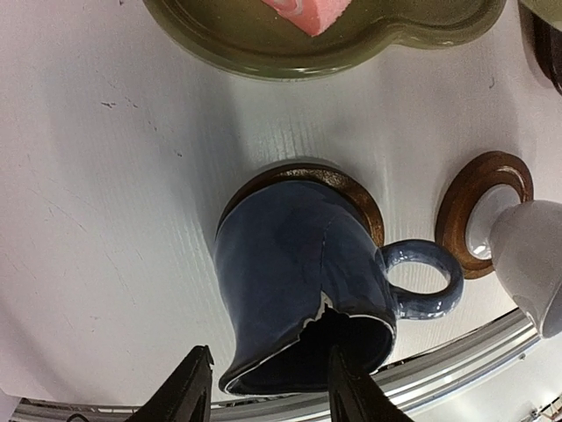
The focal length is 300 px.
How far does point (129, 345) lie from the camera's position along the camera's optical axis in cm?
21.1

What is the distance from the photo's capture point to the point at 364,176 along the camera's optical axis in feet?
0.595

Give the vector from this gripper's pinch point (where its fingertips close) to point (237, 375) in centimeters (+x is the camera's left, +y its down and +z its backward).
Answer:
(1.2, 0.9, -0.3)

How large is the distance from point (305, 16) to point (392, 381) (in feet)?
1.067

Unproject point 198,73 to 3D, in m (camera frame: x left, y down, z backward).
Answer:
(0.041, -0.073, -0.150)

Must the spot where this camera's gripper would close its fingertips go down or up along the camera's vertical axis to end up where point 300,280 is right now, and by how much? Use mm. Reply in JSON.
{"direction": "up", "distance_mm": 24}

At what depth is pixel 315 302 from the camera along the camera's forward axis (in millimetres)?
103

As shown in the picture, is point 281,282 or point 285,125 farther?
point 285,125

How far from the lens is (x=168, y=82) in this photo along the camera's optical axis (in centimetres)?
15.0

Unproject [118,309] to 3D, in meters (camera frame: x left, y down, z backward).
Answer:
(0.117, 0.079, -0.198)

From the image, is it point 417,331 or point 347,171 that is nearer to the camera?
point 347,171

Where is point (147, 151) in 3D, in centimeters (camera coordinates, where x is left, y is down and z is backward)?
(7.3, -3.2, -16.2)

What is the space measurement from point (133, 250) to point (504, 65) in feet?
0.985

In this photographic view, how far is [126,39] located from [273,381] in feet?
0.617

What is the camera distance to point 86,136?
154mm

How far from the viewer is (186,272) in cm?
19.2

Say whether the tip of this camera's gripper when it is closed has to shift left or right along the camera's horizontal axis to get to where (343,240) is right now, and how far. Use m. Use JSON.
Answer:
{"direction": "right", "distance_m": 0.032}

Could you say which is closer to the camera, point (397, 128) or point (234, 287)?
point (234, 287)

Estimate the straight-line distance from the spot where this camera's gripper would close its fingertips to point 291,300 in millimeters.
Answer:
24

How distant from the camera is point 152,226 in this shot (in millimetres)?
178

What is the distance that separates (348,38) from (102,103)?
0.472 ft

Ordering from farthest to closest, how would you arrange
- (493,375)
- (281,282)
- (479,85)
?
(493,375), (479,85), (281,282)

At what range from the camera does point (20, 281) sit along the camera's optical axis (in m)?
0.182

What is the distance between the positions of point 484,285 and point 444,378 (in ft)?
0.409

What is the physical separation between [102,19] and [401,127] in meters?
0.194

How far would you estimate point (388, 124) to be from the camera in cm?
17.1

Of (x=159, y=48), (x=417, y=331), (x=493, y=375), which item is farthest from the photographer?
(x=493, y=375)
